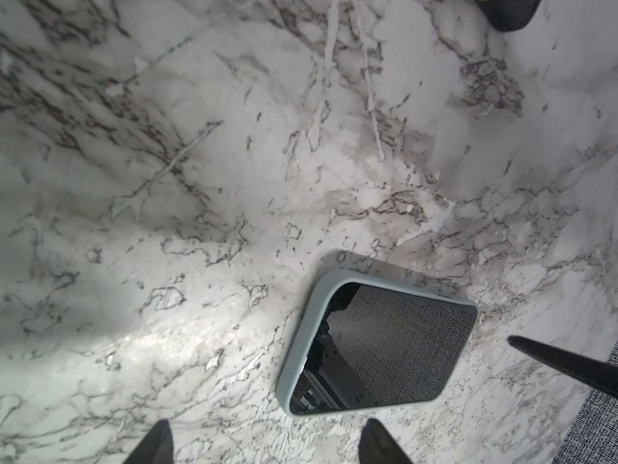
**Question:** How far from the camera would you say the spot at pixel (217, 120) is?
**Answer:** 0.107m

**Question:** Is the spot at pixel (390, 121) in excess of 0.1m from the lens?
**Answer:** yes

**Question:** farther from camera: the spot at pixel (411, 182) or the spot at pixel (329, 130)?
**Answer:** the spot at pixel (411, 182)

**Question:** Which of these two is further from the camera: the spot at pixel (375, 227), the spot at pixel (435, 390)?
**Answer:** the spot at pixel (435, 390)

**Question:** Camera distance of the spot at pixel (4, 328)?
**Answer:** 0.082m

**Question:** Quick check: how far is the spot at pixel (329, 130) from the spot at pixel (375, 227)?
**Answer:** 0.055m

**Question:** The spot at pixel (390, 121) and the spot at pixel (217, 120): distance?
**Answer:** 0.082m

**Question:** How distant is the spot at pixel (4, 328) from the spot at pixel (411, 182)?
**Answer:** 0.176m

